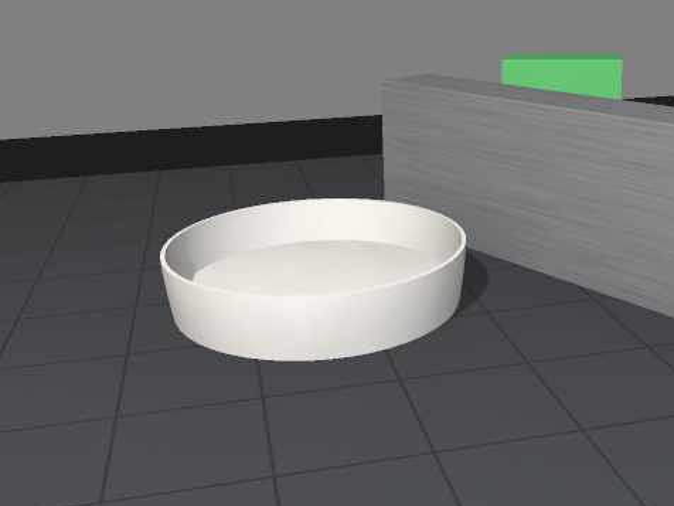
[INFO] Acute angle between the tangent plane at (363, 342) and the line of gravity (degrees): 8
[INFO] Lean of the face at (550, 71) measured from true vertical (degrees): 0
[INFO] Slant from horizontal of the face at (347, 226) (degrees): 83
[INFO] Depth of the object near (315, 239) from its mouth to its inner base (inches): 0.7
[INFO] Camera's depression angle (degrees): 19
